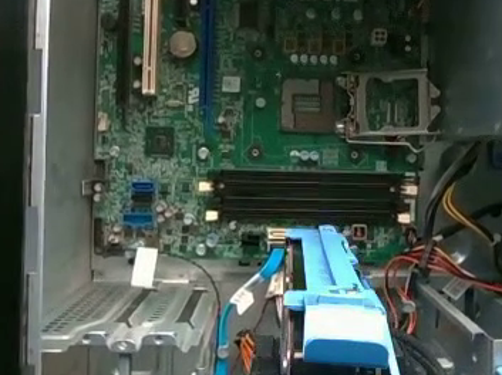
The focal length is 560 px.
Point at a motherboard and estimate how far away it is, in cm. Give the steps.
Pixel: (265, 95)
Endpoints: (96, 95), (435, 105)
Apparent size = √((435 - 96)² + (105 - 95)²) = 339 px
Physical size ≈ 25.0 cm
Depth = focal length · physical size / apparent size = 560 · 25.0 / 339 = 41.3 cm
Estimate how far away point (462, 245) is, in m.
0.44
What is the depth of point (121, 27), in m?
0.41
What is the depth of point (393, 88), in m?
0.43
